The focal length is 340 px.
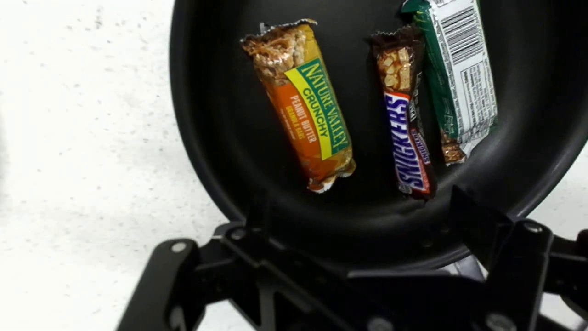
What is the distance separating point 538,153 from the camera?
0.255 m

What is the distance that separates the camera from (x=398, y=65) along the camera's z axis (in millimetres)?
237

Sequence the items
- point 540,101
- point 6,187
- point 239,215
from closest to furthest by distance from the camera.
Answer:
point 239,215
point 6,187
point 540,101

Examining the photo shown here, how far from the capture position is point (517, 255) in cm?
9.3

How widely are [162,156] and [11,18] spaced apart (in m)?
0.119

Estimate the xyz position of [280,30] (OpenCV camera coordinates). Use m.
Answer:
(-0.010, -0.083, 0.212)

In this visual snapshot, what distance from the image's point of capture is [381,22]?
0.784 ft

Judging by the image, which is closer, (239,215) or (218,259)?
(218,259)

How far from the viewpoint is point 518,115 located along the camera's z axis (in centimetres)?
26.9

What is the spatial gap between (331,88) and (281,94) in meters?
0.036

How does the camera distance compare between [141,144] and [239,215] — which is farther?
[141,144]

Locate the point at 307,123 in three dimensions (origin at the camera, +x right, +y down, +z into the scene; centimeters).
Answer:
(0.7, -2.6, 22.7)

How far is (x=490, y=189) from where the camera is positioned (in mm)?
274

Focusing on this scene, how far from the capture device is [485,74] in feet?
0.790

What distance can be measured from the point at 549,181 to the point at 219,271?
0.828 ft

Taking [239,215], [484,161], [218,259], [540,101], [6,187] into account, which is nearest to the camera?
[218,259]

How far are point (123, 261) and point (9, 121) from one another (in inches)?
5.08

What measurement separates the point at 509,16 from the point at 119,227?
1.098 feet

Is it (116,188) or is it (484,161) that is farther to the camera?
(484,161)

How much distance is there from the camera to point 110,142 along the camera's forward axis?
0.238 metres

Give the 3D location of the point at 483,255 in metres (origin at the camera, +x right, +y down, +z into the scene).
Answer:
(0.073, 0.036, 0.130)

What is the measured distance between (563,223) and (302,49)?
1.078ft

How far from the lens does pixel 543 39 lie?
0.248 metres
